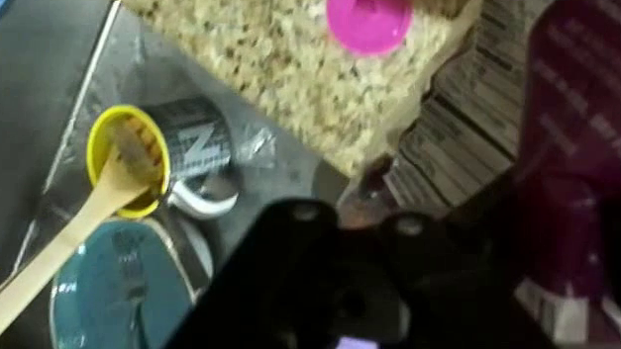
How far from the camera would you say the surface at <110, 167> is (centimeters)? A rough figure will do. 66
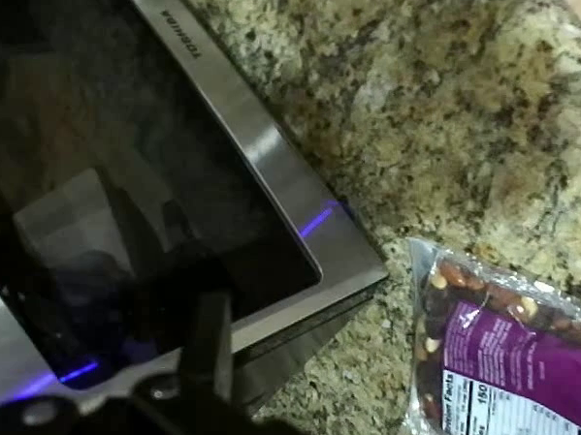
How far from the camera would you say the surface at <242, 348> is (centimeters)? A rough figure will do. 38
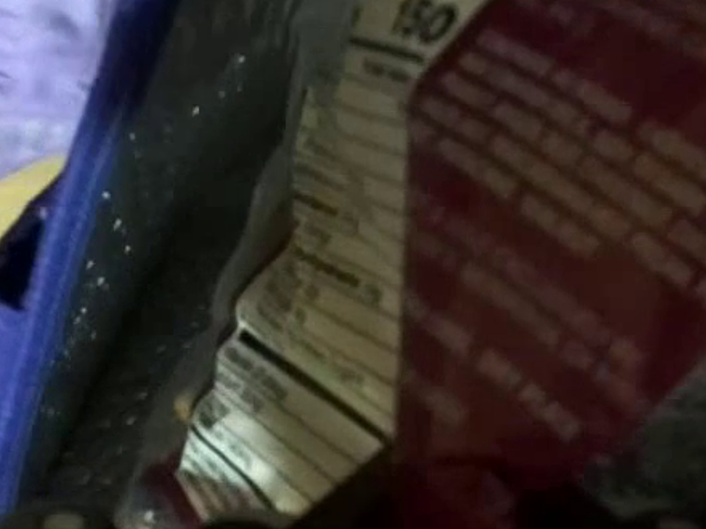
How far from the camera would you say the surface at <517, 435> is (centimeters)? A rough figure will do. 15
